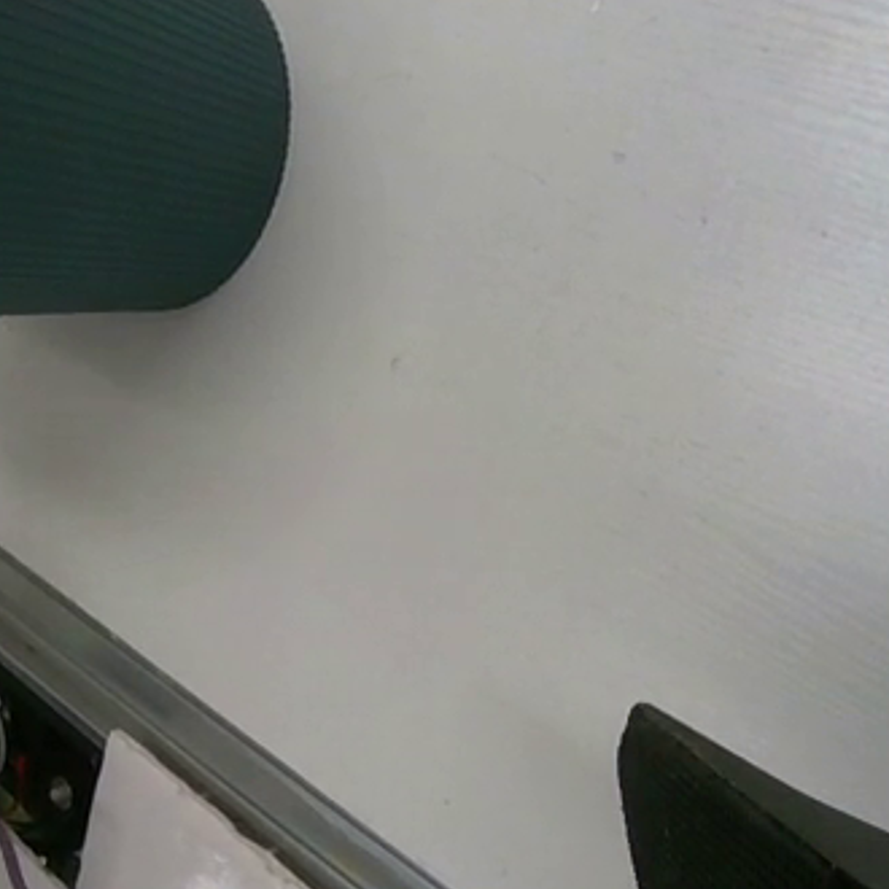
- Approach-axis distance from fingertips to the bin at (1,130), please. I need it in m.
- 0.258 meters
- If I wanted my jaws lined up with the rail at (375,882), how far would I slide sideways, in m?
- 0.018 meters to the right
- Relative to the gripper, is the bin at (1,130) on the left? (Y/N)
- Y
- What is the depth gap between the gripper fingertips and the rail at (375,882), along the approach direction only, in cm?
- 13.0 centimeters
